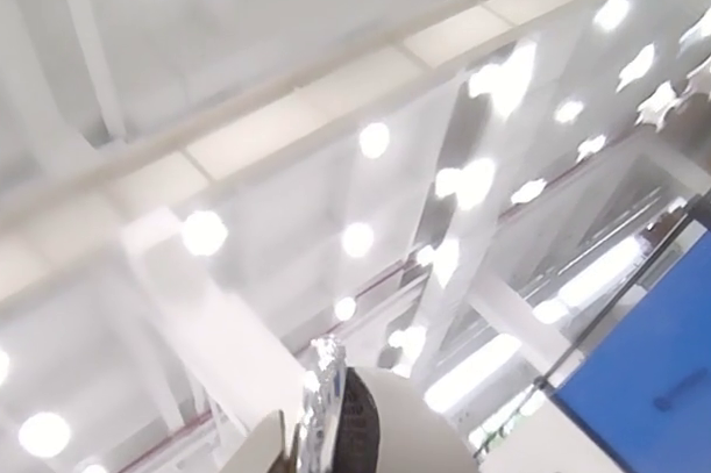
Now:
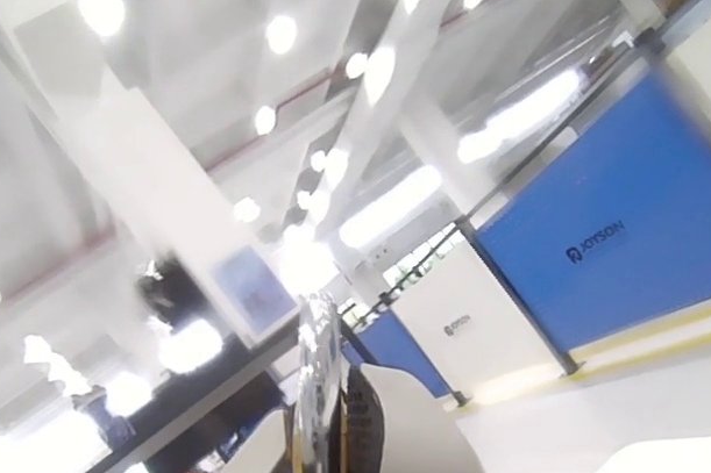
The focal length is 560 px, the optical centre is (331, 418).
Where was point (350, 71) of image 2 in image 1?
[421, 261]
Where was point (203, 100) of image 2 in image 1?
[291, 297]
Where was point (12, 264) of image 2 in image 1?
[121, 446]
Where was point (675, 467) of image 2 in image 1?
out of view
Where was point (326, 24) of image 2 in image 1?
[396, 227]
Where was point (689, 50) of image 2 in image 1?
out of view
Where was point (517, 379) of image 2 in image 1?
out of view
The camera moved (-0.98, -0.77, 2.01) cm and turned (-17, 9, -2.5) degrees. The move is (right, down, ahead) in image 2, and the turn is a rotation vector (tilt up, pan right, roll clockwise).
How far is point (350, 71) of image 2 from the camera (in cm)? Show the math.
In image 1: (421, 261)
Lens distortion: small
Corrected for the turn = (421, 261) rotated by (17, -9, 2.5) degrees = (350, 66)
Disparity in y = 66 - 71 = -5 px, too small to triangulate
Depth by eye ≈ 532.6 cm
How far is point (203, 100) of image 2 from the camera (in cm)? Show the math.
In image 1: (291, 297)
Lens distortion: small
Corrected for the turn = (291, 297) rotated by (17, -9, 2.5) degrees = (200, 95)
Disparity in y = 95 - 100 = -5 px, too small to triangulate
Depth by eye ≈ 448.2 cm
